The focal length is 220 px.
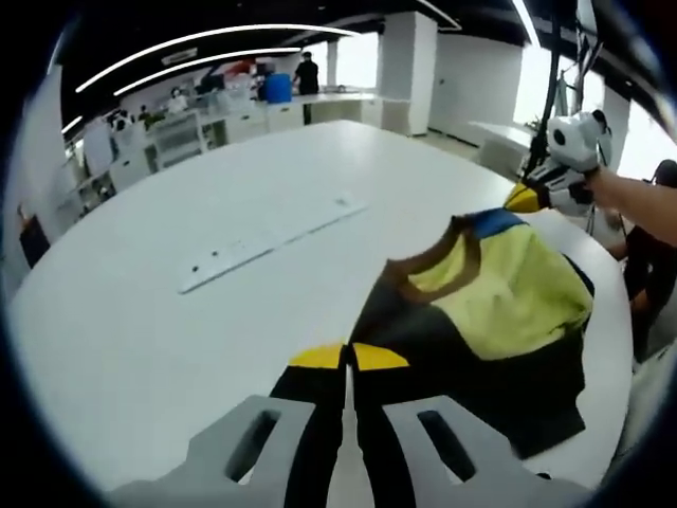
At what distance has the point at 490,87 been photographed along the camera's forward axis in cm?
260.7

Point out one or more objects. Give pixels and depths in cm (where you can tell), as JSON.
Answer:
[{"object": "long pale strip", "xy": [270, 241], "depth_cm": 27.0}, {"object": "garment", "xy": [497, 307]}, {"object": "brown collar", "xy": [434, 270]}, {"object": "white table", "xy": [138, 318]}]

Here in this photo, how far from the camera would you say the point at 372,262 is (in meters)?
0.25

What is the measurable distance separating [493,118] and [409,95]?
5.359 ft

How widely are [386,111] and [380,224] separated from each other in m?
3.96

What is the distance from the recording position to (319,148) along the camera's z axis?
550 mm

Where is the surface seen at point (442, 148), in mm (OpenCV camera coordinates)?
(1563, -1659, 3173)

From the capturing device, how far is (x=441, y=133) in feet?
12.73

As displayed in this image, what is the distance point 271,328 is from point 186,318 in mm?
98

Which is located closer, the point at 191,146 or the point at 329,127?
the point at 329,127

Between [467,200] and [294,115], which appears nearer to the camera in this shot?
[467,200]

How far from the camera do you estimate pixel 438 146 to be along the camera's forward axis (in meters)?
3.28

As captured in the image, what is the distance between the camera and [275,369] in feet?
0.51

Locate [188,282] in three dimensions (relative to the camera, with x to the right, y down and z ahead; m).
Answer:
(-0.186, 0.037, 0.214)

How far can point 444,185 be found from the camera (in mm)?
410

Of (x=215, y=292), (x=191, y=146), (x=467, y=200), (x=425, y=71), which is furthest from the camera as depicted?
(x=425, y=71)

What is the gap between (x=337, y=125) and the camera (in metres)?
0.79

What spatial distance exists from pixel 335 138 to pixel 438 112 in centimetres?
430.6
